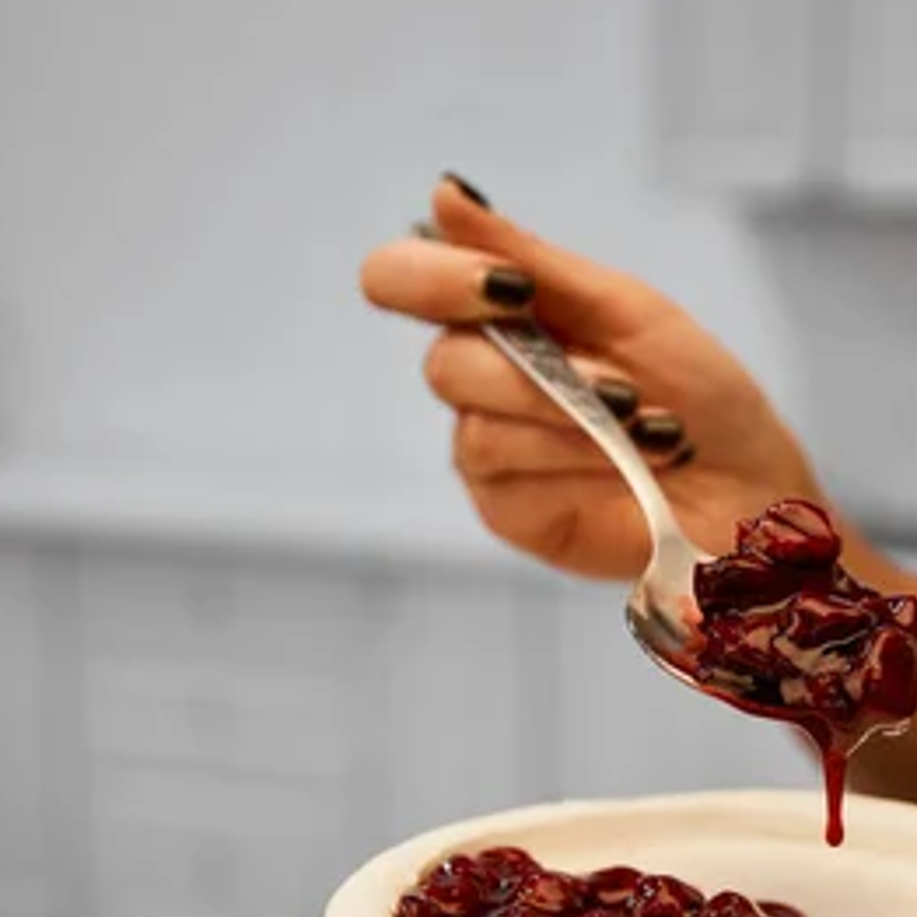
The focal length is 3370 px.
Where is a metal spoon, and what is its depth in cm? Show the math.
Pixel: (670, 544)
Opposite edges: (432, 225), (701, 687)
Span in the image = √((701 − 432)² + (687 − 225)²) = 535 px
True span ≈ 13.8 cm
Depth = focal length × true span / span in the image = 3370 × 13.8 / 535 = 86.9 cm
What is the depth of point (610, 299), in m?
0.941
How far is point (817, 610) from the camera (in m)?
0.792
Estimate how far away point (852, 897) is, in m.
0.825
